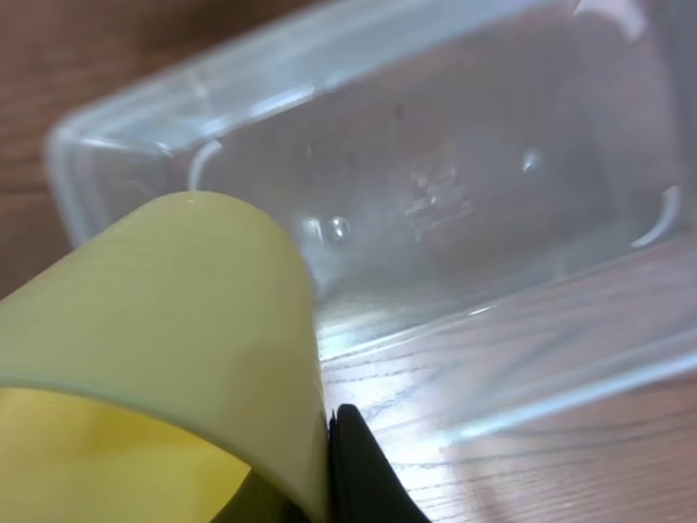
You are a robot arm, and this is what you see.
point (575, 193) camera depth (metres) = 0.289
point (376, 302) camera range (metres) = 0.298
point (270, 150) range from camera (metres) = 0.275
